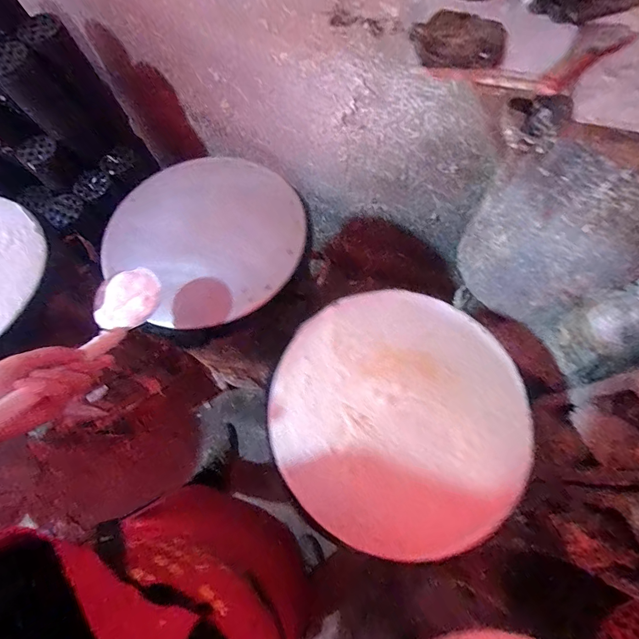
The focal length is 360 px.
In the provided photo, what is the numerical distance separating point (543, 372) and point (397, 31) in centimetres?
82.1

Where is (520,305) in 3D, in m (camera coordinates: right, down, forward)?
(0.455, -0.032, 0.819)

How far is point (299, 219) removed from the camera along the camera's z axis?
0.65 metres

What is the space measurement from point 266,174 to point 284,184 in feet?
0.17

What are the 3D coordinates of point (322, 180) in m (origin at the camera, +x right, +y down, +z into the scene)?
(0.011, -0.460, 1.192)

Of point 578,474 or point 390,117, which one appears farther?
point 390,117

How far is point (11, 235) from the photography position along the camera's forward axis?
0.67 m

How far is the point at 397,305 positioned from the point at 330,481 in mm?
286

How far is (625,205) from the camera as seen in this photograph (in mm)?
547

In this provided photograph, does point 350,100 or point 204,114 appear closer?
point 350,100

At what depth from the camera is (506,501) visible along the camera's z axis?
47.7 cm

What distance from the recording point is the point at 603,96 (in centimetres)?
47.1

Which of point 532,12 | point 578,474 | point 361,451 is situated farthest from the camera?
point 578,474

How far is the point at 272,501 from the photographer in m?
1.19

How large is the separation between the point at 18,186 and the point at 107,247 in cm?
54.0

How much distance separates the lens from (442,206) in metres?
1.15

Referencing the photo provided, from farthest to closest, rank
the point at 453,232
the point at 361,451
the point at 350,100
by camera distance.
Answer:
the point at 453,232 → the point at 350,100 → the point at 361,451

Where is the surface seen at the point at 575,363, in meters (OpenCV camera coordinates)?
(0.534, 0.091, 0.757)

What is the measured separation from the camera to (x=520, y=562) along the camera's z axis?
2.812 ft

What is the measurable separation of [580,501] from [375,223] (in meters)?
0.99

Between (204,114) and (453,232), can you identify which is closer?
(204,114)

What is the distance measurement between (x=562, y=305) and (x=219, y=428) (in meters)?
1.09

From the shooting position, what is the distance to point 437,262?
1340mm
